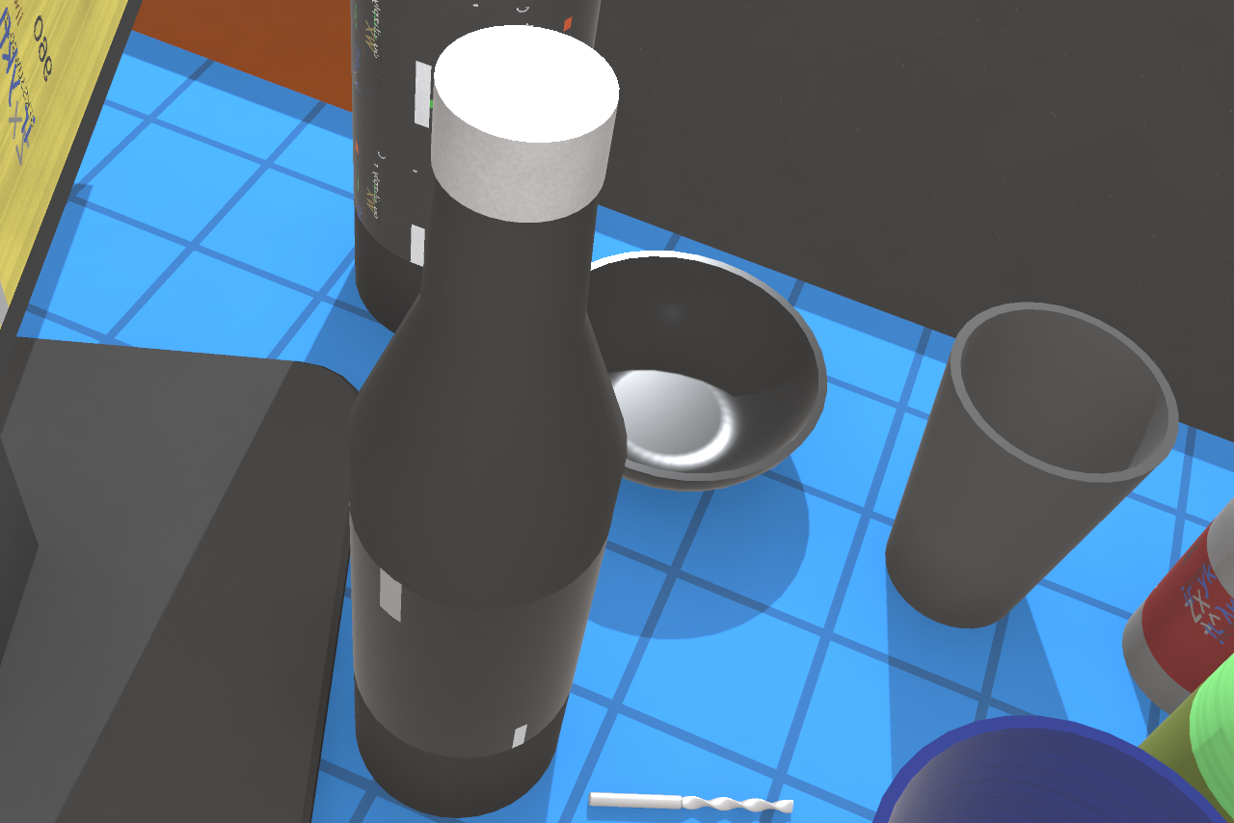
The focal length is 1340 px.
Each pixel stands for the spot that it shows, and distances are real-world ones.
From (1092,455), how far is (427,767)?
221mm

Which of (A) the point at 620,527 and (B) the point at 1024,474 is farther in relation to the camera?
(A) the point at 620,527

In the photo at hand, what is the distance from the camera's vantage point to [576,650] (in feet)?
1.10

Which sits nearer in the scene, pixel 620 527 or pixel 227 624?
pixel 227 624

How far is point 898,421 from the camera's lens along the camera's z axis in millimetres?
492

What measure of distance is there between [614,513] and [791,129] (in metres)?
0.49

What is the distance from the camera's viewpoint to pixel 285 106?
55.4 cm

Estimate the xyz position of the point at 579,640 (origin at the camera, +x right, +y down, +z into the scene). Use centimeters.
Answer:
(-0.9, 5.7, 33.4)

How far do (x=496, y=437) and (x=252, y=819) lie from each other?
16.3 centimetres

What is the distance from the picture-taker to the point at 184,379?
0.45m

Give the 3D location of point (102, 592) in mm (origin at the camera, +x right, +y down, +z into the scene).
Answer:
(-151, 53, 393)

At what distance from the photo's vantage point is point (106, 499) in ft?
1.35

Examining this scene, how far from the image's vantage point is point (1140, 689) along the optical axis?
434 mm

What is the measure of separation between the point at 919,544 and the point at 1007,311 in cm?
7.8

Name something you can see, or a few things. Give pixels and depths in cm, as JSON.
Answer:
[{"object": "bottle", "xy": [488, 438], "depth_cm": 25.6}, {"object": "cup", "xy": [1007, 498], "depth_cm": 37.5}]

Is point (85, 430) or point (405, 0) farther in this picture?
point (85, 430)

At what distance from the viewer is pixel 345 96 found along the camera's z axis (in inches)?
71.03

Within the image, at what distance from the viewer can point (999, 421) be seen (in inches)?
17.00
